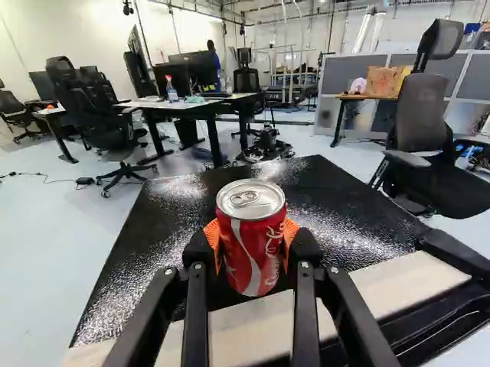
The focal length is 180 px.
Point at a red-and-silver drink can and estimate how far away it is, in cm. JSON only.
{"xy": [250, 204], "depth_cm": 14.1}
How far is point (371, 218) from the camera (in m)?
0.295
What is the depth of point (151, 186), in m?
0.404
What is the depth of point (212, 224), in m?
0.174
